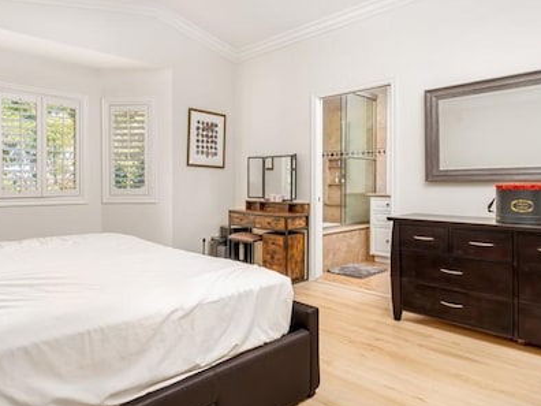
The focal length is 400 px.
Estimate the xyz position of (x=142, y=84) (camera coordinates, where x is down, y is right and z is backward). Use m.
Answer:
(-1.37, -1.48, -4.37)

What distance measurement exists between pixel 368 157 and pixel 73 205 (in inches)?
179

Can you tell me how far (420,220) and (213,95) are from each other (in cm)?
285

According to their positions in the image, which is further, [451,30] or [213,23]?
[213,23]

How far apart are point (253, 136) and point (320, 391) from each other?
3.37 metres

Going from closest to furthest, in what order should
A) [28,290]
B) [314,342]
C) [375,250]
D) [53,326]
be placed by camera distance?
1. [53,326]
2. [28,290]
3. [314,342]
4. [375,250]

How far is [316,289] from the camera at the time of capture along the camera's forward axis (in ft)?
14.2

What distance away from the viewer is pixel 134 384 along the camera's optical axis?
4.54ft

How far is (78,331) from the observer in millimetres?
1274

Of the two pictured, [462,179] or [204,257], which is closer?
[204,257]

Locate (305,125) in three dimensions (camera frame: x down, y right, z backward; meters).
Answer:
(-0.88, 0.37, -4.54)

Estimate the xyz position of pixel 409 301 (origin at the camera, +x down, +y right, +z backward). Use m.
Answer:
(0.76, 1.06, -3.41)

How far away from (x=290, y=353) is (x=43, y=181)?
3259mm

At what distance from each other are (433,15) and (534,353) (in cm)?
268

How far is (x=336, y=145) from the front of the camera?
6.37 metres

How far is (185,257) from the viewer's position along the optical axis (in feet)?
7.63

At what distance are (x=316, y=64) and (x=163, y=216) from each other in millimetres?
2388

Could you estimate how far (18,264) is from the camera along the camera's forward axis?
1951 millimetres

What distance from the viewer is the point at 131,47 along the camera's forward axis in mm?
3895

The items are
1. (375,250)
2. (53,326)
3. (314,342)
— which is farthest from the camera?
(375,250)

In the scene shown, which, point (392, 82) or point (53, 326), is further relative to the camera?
point (392, 82)

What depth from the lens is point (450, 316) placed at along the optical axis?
322 centimetres

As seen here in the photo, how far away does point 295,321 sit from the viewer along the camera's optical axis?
213cm
